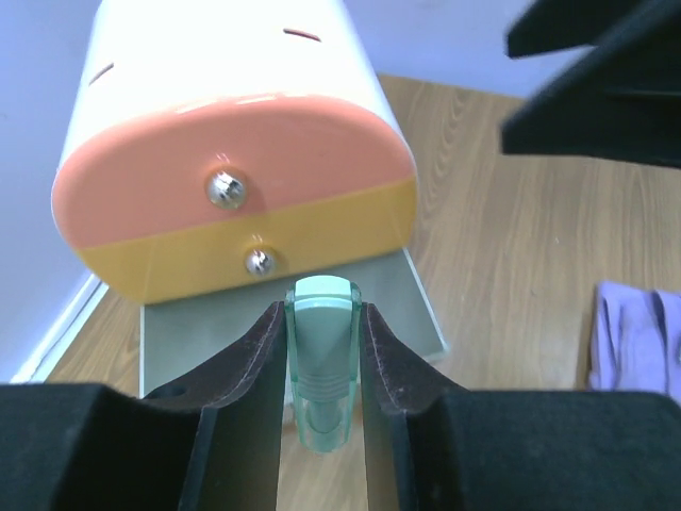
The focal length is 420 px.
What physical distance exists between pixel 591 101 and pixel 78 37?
43.5 cm

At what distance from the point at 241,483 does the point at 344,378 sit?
77mm

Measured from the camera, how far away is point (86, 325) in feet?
1.39

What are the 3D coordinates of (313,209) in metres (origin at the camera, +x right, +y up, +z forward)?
(-0.019, 0.033, 0.266)

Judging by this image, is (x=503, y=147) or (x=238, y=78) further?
(x=238, y=78)

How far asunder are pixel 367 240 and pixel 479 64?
0.40m

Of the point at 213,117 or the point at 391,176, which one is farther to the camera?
the point at 391,176

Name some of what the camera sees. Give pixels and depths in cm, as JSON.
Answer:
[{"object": "green marker", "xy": [322, 367], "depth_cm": 14.3}]

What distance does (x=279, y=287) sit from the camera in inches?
15.64

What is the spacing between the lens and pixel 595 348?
359 mm

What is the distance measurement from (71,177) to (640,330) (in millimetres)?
428

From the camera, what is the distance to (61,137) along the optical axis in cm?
38.7

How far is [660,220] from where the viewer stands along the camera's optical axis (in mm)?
437

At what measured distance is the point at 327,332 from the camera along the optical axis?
0.443 ft

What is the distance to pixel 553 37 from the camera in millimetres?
183

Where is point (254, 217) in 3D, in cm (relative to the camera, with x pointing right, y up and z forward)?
(-5.5, 2.7, 26.1)

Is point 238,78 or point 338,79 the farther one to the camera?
point 338,79

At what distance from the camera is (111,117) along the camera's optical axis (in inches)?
7.89
